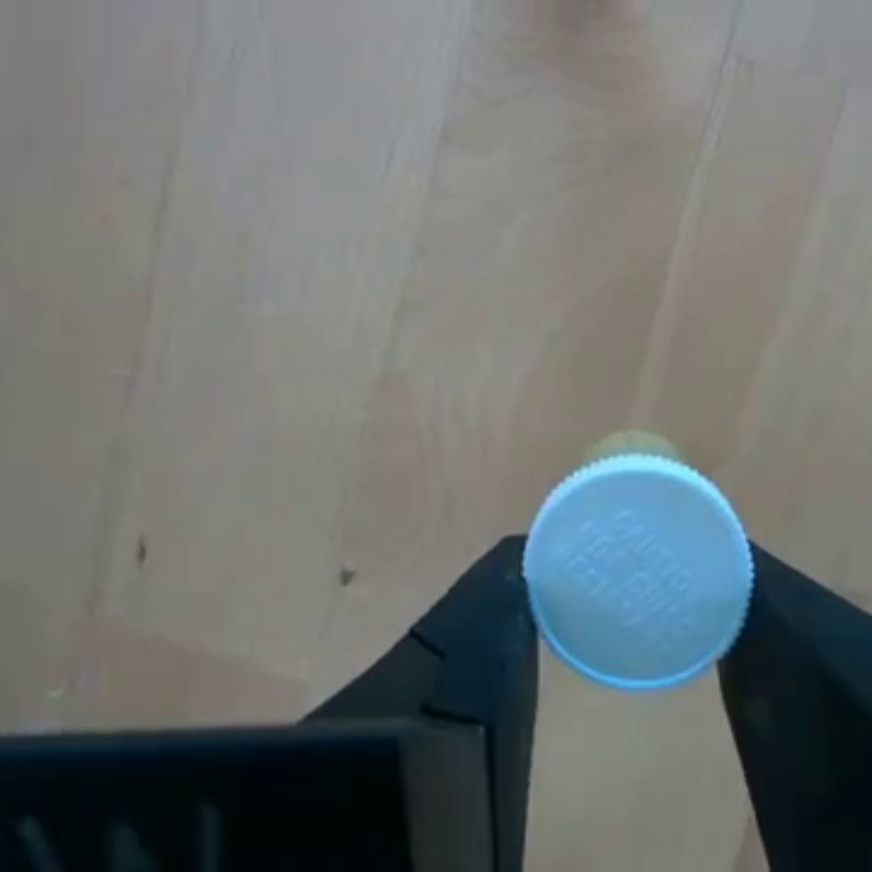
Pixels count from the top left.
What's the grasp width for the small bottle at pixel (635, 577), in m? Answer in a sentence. To grasp the small bottle at pixel (635, 577), the gripper must open about 0.025 metres.
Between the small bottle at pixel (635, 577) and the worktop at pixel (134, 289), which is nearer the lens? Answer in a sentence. In the depth comparison of the worktop at pixel (134, 289) and the small bottle at pixel (635, 577), the closer one is the small bottle.
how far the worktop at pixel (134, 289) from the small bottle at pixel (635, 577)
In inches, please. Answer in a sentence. The worktop at pixel (134, 289) and the small bottle at pixel (635, 577) are 4.0 inches apart.
